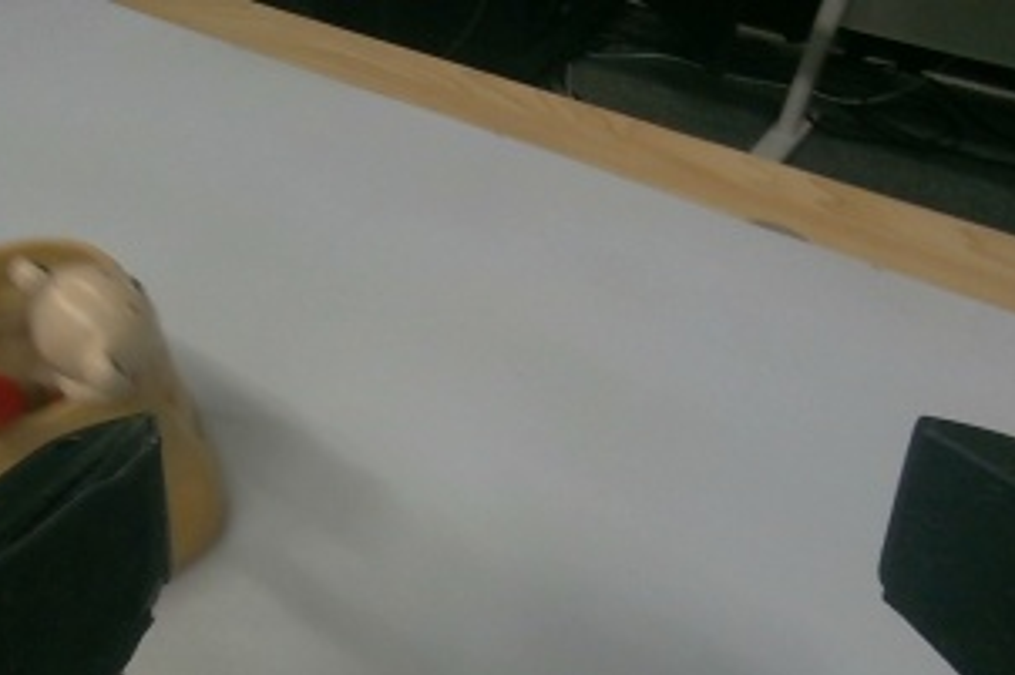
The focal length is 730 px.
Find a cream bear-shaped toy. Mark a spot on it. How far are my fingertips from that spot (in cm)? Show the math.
Where the fingertips would meet: at (506, 458), depth ≈ 11.2 cm
Cream bear-shaped toy: at (95, 340), depth ≈ 15.8 cm
Forward = object depth - fingertip depth = 15.8 - 11.2 = 4.6 cm
Right of the fingertips ≈ -8.6 cm
Down from the fingertips ≈ -2.2 cm
Straight-line distance = √(forward² + right² + down²) = √(4.6² + (-8.6)² + (-2.2)²) = 10.0 cm
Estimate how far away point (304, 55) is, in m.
0.512
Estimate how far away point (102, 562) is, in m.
0.071
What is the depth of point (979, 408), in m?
0.277
